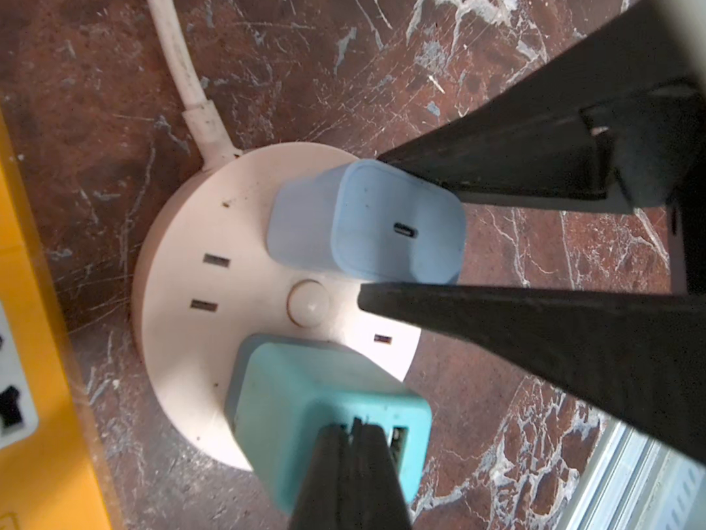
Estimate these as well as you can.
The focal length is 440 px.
Not the length, the width: how wide is the light blue plug at pixel 364,222 in meters? Format: JSON
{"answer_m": 0.027}
How long is the light blue plug at pixel 364,222 at its longest point in meters? Format: JSON
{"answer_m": 0.056}
How far is the teal charger at pixel 304,385 located from the light blue plug at pixel 364,222 in meters? Format: JSON
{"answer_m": 0.038}
